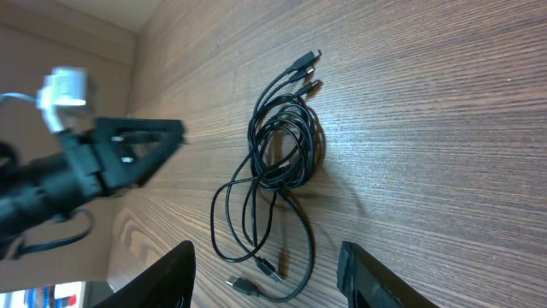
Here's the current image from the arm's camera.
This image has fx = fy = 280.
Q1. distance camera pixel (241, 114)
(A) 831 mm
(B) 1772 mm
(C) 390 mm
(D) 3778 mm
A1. (C) 390 mm

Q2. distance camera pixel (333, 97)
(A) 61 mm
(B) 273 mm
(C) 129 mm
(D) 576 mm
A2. (B) 273 mm

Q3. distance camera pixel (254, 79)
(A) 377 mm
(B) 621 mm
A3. (A) 377 mm

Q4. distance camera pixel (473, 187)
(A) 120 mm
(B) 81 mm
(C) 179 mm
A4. (C) 179 mm

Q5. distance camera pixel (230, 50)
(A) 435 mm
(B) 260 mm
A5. (A) 435 mm

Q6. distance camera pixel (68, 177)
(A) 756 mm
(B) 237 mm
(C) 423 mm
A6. (B) 237 mm

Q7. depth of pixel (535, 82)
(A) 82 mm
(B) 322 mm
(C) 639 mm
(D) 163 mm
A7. (D) 163 mm

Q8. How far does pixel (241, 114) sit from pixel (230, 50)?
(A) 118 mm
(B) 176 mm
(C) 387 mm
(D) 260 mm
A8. (A) 118 mm

